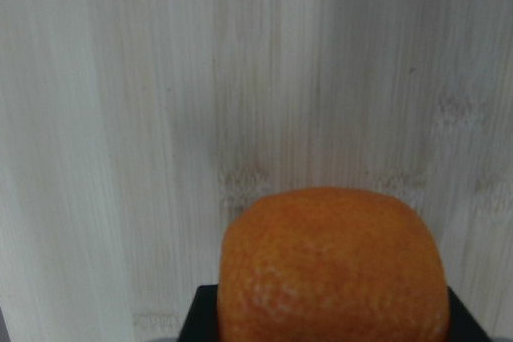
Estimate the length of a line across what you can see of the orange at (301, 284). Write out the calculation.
Real size: about 6.1 cm
Opposite edges: (219, 284), (445, 284)
Size in the image = 445 - 219 = 226 px
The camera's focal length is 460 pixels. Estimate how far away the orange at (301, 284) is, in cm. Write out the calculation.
Distance from the camera = focal length * real size / size in the image = 460 * 6.1 / 226 = 12.4 cm
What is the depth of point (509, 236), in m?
0.181
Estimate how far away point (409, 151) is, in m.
0.166
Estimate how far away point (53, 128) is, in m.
0.160
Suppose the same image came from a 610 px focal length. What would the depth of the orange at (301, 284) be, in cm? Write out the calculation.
Distance from the camera = focal length * real size / size in the image = 610 * 6.1 / 226 = 16.5 cm
